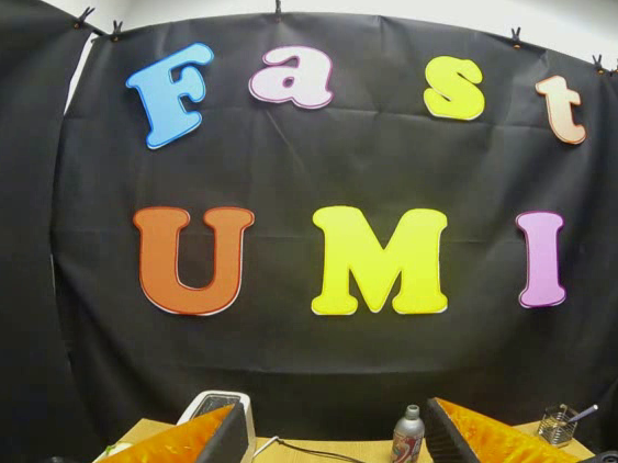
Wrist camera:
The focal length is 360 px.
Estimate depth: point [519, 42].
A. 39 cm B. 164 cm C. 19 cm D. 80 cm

D.

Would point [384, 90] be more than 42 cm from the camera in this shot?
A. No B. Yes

B.

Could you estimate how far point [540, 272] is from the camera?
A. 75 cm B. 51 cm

A.

